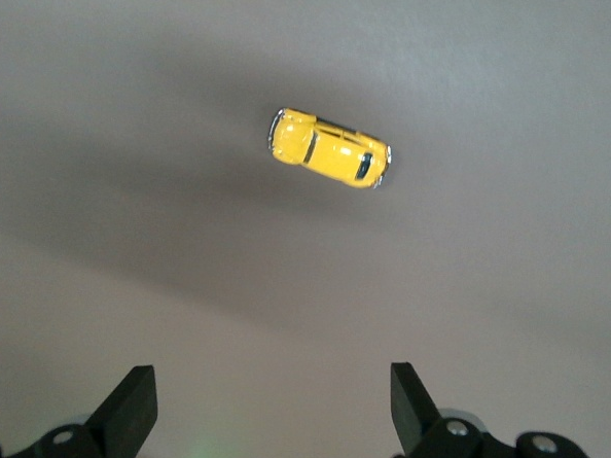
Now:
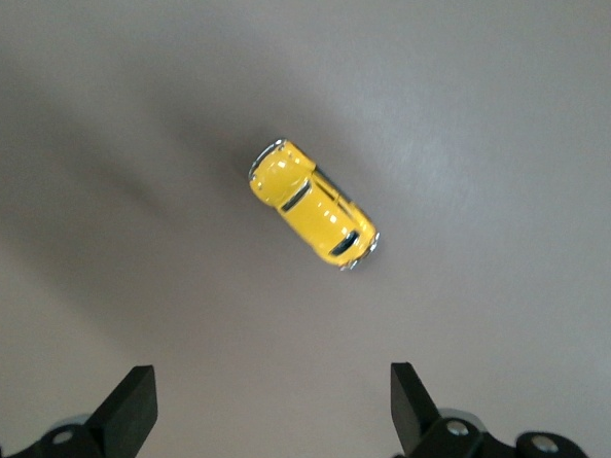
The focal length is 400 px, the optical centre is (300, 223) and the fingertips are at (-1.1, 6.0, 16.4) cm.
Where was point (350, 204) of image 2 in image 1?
[355, 133]
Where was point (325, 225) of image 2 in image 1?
[343, 159]
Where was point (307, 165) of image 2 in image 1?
[308, 119]
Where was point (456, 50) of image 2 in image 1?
out of view
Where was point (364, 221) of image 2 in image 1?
[372, 142]
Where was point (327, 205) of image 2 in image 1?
[338, 143]
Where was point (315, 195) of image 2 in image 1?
[323, 139]
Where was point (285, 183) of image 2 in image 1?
[298, 142]
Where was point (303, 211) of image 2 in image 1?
[321, 156]
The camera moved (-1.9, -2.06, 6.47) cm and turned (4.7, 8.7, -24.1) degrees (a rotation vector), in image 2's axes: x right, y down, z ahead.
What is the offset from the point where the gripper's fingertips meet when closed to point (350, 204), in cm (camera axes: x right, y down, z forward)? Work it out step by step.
In image 1: (355, 133)
Lens distortion: small
Without the rotation = (355, 133) rotated by (-4.7, -8.7, 24.1) degrees = (320, 184)
Disparity in x = 320 − 350 = -30 px
Pixels from centre = 320 − 300 = 20 px
Depth = (focal length × move right − pixels from centre × move ahead) / disparity = (400 × (-1.9) − 20 × 6.47) / (-30) = (-760 − 129.4) / (-30) = -889.4 / (-30) = 29.6 cm
Right of the camera = (x − centre x) × depth / focal length = (350 − 300) × 29.6 / 400 = 3.7 cm
Down from the camera = (y − centre y) × depth / focal length = (204 − 223) × 29.6 / 400 = -1.4 cm
Offset = (right, down, depth) − fingertips = (3.7, -1.4, 29.6) − (-1.1, 6.0, 16.4) = (4.8, -7.4, 13.2) cm
Between the fingers? no
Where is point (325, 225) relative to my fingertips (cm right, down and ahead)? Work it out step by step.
In image 1: (343, 159)
Lens distortion: small
Without the rotation = (343, 159) rotated by (-4.7, -8.7, 24.1) degrees = (299, 202)
Disparity in x = 299 − 325 = -26 px
Pixels from centre = 299 − 300 = -1 px
Depth = (focal length × move right − pixels from centre × move ahead) / disparity = (400 × (-1.9) − (-1) × 6.47) / (-26) = (-760 − (-6.47)) / (-26) = -753.53 / (-26) = 29.0 cm
Right of the camera = (x − centre x) × depth / focal length = (325 − 300) × 29.0 / 400 = 1.8 cm
Down from the camera = (y − centre y) × depth / focal length = (225 − 223) × 29.0 / 400 = 0.1 cm
Offset = (right, down, depth) − fingertips = (1.8, 0.1, 29.0) − (-1.1, 6.0, 16.4) = (2.9, -5.9, 12.6) cm
Between the fingers? no
